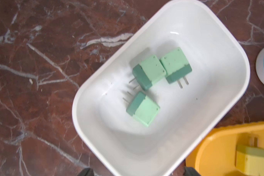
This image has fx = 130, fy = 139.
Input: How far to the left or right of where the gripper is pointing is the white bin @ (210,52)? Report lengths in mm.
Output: 127 mm right
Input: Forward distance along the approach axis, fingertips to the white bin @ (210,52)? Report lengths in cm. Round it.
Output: About 18 cm
